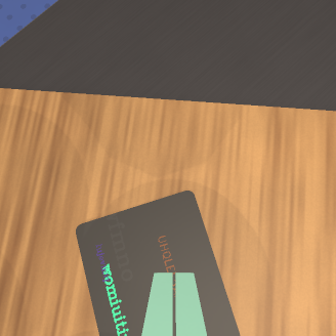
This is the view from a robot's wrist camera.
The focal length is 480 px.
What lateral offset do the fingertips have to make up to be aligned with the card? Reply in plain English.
In the left-right direction, the card is displaced from the claw by 0.4 inches left.
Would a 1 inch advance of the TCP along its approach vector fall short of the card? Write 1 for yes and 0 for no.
1
